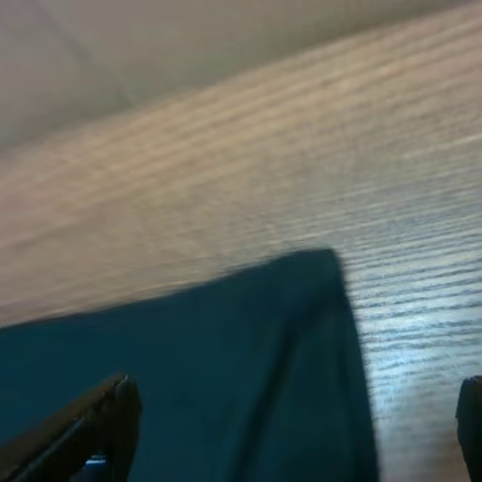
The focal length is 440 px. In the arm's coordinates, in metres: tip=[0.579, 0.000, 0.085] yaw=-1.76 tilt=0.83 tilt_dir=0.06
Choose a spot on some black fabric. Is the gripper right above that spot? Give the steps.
Black fabric: at (237, 350)
Spot straight below the gripper: (354, 402)
Offset right in the image ≈ -0.053 m
Offset up in the image ≈ 0.022 m
Image right, in the arm's axes = (cos(yaw), sin(yaw)) = (cos(-1.76), sin(-1.76)) = (-0.188, -0.982)
Image up, in the arm's axes = (-sin(yaw), cos(yaw)) = (0.982, -0.188)
Move = offset right * image right + offset up * image up = -0.053 * (-0.188, -0.982) + 0.022 * (0.982, -0.188) = (0.032, 0.048) m
New position = tip + move = (0.579, 0.000) + (0.032, 0.048) = (0.611, 0.048) m
Distance to move = sqrt(0.032^2 + 0.048^2) = 0.058 m
Lined up (within 0.02 m)? 0.058 >= 0.02, so no
